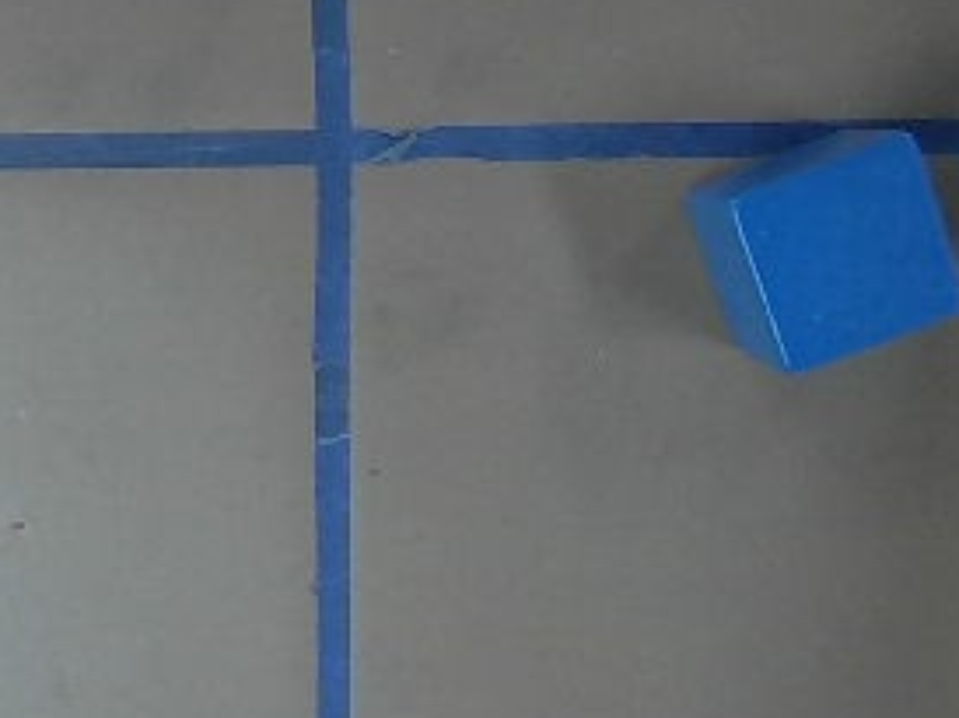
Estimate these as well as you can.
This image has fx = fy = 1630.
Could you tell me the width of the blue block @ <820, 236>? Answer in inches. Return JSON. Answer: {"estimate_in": 2.3}
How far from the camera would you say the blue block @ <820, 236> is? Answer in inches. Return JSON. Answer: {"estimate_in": 16.0}
